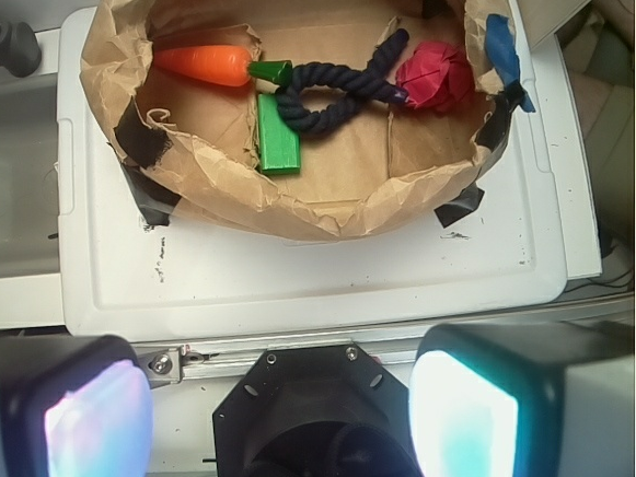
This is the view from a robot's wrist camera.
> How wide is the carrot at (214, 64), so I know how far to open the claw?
0.025 m
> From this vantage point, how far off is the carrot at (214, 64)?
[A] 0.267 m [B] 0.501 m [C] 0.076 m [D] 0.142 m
A
